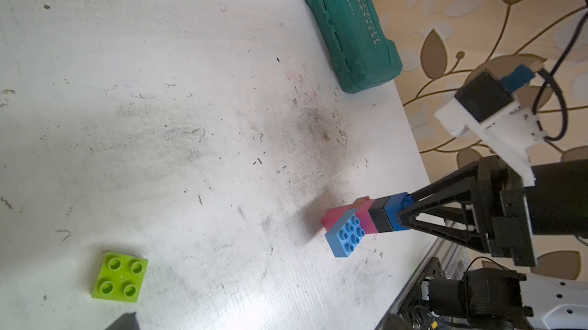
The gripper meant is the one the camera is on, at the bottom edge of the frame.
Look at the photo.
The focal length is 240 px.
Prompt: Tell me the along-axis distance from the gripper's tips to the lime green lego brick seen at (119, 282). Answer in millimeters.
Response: 74

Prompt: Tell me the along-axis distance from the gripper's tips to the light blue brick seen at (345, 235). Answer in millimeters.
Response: 185

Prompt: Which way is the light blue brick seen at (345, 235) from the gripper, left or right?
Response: right

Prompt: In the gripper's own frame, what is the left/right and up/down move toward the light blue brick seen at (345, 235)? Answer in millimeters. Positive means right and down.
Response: 107, 98

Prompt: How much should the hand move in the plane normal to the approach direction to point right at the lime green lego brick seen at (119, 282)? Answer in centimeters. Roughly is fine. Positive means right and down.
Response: -11, 6

